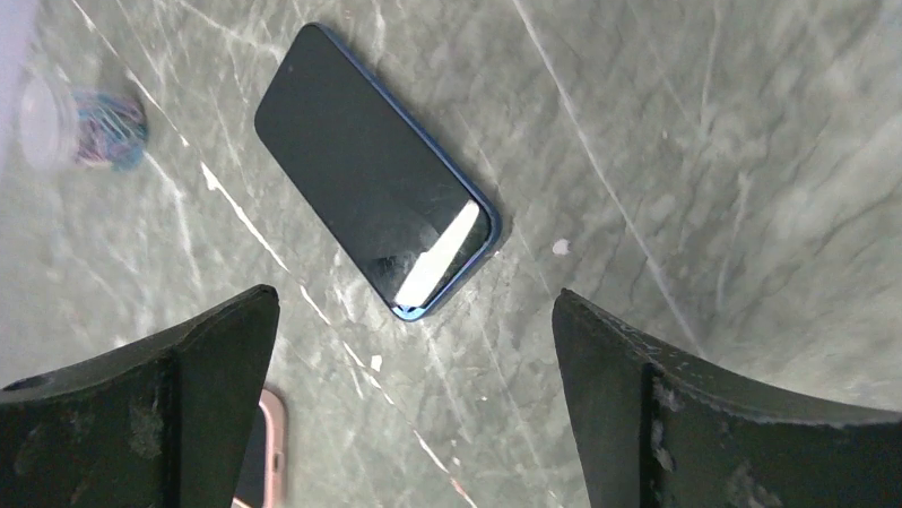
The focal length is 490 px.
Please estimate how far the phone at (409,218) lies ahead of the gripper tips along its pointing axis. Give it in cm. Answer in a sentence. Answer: The along-axis distance from the fingertips to the phone at (409,218) works out to 6.8 centimeters.
